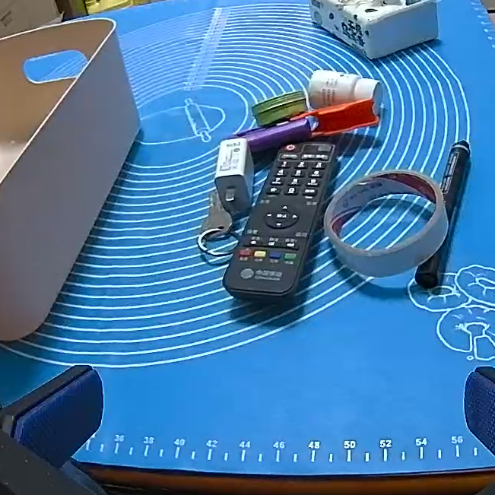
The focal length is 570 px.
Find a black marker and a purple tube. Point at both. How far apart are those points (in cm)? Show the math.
Black marker: pixel (428, 275), depth ~ 35.8 cm
Purple tube: pixel (267, 138), depth ~ 46.5 cm
Gap across the image ~ 15.3 cm
Depth gap = 46.5 - 35.8 = 10.7 cm
Distance = sqrt(gap across the image**2 + depth gap**2) = sqrt(15.3**2 + 10.7**2) = 18.7 cm
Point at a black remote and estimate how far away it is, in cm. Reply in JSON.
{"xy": [280, 233], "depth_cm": 38.9}
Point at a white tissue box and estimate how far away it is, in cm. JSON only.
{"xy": [347, 7], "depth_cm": 56.5}
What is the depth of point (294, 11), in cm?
69.0
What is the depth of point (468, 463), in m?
0.28
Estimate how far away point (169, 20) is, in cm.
74.1
